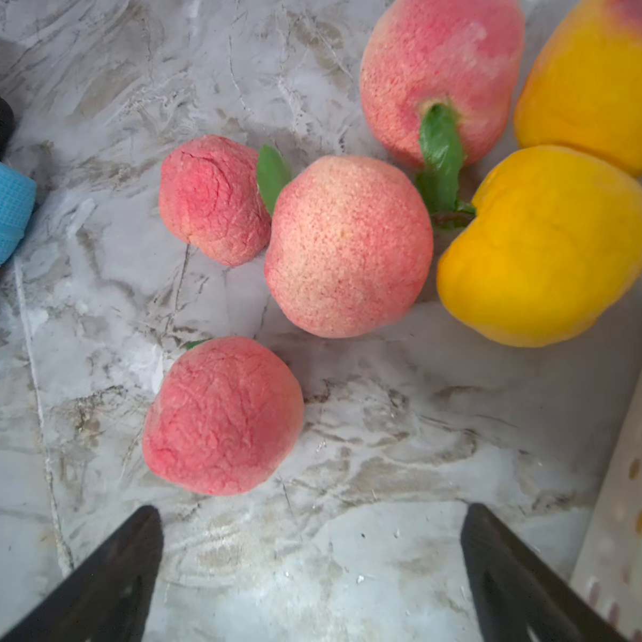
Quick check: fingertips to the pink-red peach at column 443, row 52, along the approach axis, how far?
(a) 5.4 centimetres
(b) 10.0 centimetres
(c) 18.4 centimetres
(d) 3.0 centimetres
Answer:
b
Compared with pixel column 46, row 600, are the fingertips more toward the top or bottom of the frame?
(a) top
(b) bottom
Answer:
a
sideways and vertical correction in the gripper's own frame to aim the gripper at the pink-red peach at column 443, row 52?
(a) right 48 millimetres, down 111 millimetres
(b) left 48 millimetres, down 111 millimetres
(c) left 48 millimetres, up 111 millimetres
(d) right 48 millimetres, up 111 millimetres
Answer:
d
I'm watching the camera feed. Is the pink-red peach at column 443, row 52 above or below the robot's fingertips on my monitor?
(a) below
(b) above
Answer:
b
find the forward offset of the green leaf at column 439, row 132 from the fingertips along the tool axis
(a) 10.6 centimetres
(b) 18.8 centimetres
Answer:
a
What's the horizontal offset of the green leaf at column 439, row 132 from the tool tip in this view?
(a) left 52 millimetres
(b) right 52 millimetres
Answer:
b
